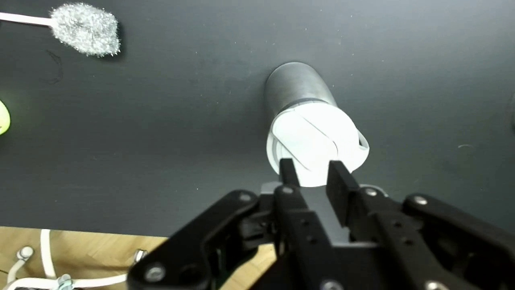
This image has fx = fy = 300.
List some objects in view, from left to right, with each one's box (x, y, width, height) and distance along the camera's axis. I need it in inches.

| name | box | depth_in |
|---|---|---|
| yellow-green round object | [0, 101, 10, 34] | 20.5 |
| silver tinsel brush | [0, 3, 120, 54] | 16.5 |

